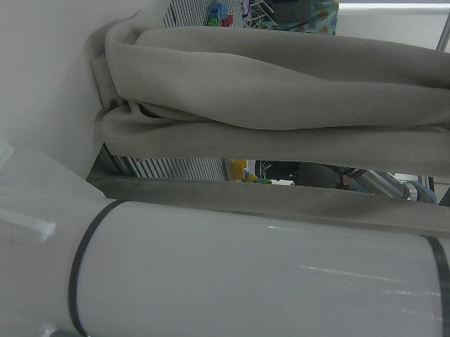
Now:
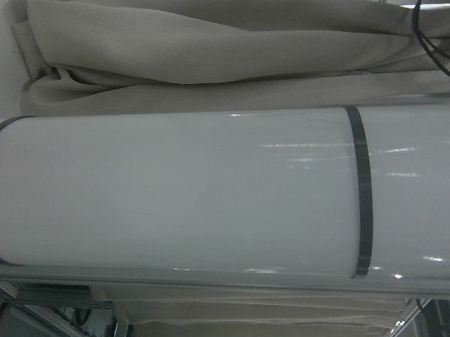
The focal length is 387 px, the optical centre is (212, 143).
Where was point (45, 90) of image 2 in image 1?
[117, 122]
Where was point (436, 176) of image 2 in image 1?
out of view
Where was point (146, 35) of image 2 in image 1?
[217, 81]
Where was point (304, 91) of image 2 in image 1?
[370, 144]
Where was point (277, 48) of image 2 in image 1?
[348, 101]
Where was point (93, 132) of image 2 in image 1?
[183, 236]
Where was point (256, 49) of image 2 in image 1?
[326, 101]
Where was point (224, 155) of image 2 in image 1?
[309, 285]
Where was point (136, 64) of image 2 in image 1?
[205, 107]
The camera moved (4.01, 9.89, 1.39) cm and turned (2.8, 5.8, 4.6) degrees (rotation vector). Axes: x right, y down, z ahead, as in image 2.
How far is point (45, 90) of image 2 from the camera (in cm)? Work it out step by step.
In image 1: (117, 122)
Lens distortion: small
Without the rotation = (117, 122) rotated by (-2.8, -5.8, -4.6) degrees = (74, 150)
Disparity in y = 150 - 90 = 60 px
Pixels from centre = 150 - 143 = 7 px
Depth = (focal length · move down - pixels from centre · move ahead) / disparity = (387 · 9.89 - 7 · 1.39) / 60 = (3827.43 - 9.73) / 60 = 3817.7 / 60 = 63.6 cm
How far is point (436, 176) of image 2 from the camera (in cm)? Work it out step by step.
In image 1: out of view, so can't triangulate
Estimated depth ≈ 22.9 cm
